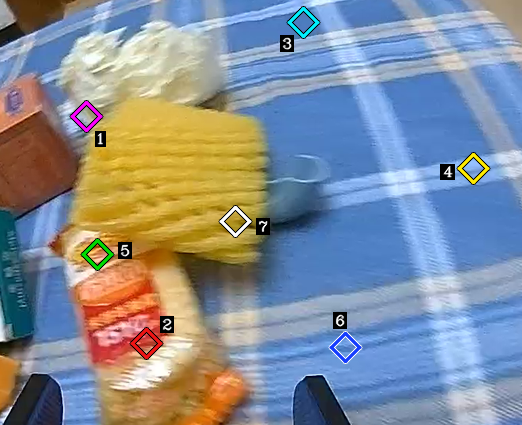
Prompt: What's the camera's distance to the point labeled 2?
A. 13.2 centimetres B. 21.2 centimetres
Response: A

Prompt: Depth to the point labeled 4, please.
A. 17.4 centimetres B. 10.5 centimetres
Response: A

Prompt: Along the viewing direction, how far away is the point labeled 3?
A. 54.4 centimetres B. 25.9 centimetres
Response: B

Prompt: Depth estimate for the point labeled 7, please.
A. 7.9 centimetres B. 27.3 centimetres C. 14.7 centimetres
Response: C

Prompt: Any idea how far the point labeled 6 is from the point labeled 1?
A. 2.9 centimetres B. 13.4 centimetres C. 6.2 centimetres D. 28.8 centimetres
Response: B

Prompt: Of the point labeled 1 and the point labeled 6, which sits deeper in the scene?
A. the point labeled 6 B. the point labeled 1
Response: B

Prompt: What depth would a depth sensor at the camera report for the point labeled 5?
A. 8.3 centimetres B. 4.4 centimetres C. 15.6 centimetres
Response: C

